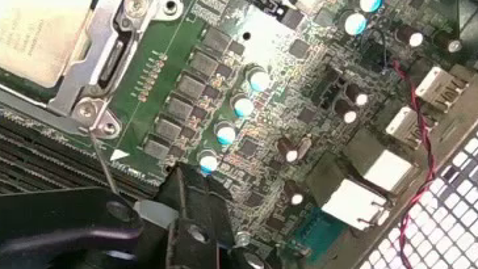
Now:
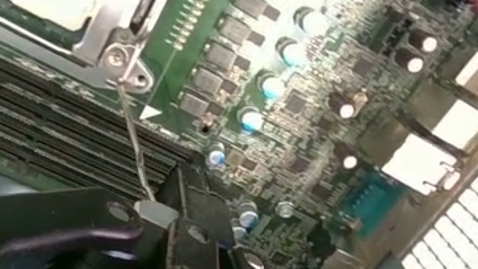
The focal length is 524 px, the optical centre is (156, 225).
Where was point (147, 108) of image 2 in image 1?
[116, 151]
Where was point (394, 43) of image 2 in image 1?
[331, 97]
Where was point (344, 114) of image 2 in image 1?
[290, 158]
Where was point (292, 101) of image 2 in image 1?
[245, 145]
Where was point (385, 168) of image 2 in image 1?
[324, 207]
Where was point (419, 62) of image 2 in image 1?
[352, 114]
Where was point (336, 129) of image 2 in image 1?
[286, 168]
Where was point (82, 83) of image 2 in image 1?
[57, 129]
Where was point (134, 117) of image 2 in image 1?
[105, 158]
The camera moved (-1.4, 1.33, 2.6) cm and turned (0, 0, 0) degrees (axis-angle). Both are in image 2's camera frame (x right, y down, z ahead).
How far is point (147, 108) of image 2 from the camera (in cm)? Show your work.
Same point in image 1: (116, 151)
Lens distortion: small
With the camera's turn undone = (116, 151) rotated by (0, 0, 0) degrees = (116, 151)
Shift in y = 151 − 108 = 43 px
Pixels from centre = 151 − 225 = -74 px
Depth = (focal length × move down − pixels from centre × move ahead) / shift = (524 × 1.33 − (-74) × 2.6) / 43 = (696.92 − (-192.4)) / 43 = 889.32 / 43 = 20.7 cm
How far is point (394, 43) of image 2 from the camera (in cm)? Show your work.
Same point in image 1: (331, 97)
Lens distortion: small
With the camera's turn undone = (331, 97) rotated by (0, 0, 0) degrees = (331, 97)
Shift in x = 331 − 394 = -63 px
Pixels from centre = 331 − 156 = 175 px
Depth = (focal length × move right − pixels from centre × move ahead) / shift = (524 × (-1.4) − 175 × 2.6) / (-63) = (-733.6 − 455) / (-63) = -1188.6 / (-63) = 18.9 cm
